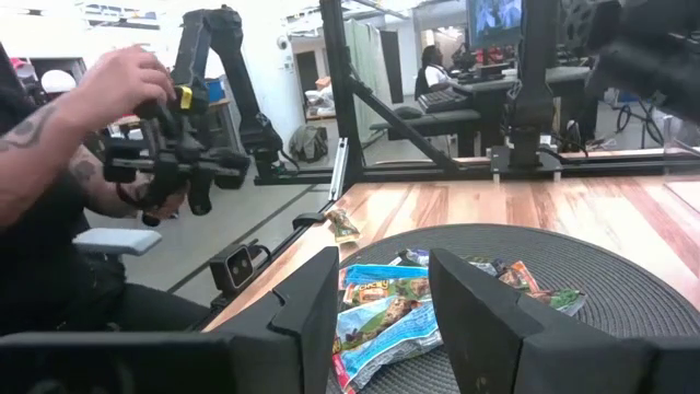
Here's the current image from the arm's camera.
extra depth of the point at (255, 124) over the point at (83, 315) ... 7 inches
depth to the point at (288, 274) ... 18 inches
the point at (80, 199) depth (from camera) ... 25 inches
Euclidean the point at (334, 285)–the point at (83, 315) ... 30 inches
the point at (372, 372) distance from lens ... 11 inches
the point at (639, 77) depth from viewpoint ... 13 inches
